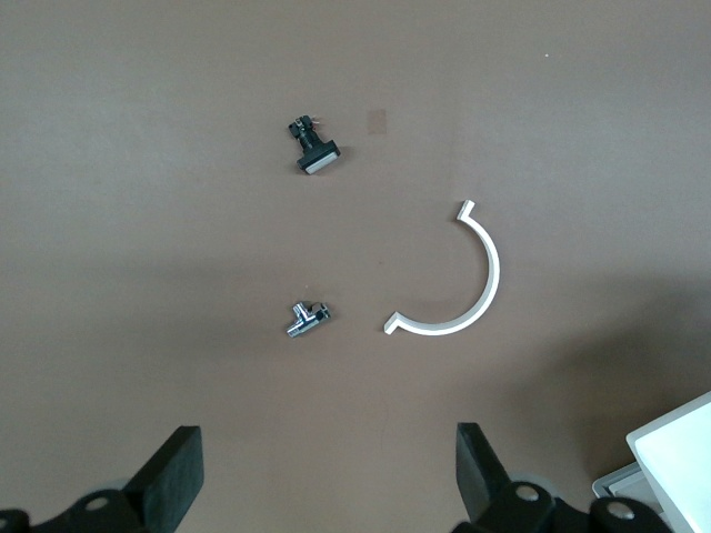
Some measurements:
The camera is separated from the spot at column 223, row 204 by 54.7 centimeters.
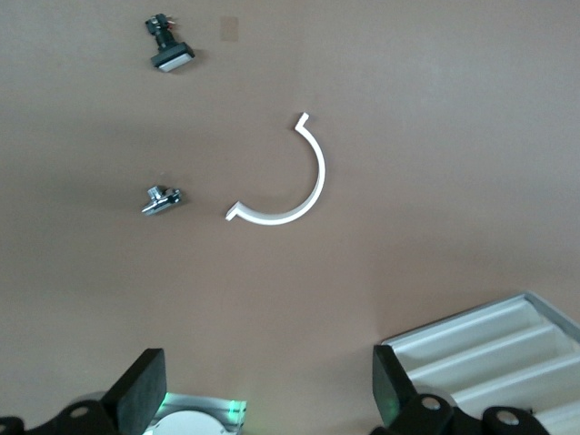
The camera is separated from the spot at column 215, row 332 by 62.7 centimeters.
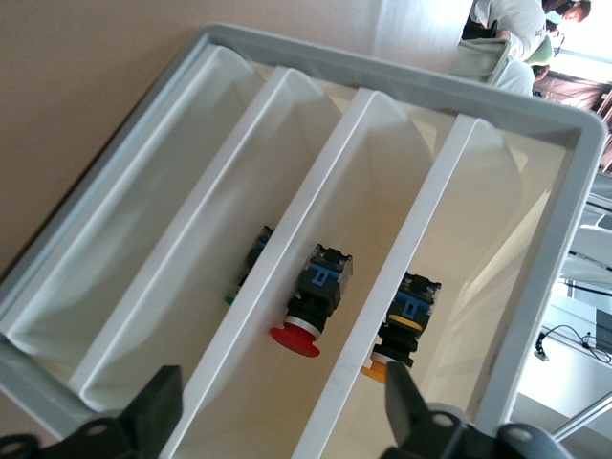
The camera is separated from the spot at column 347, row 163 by 24.8 centimeters.
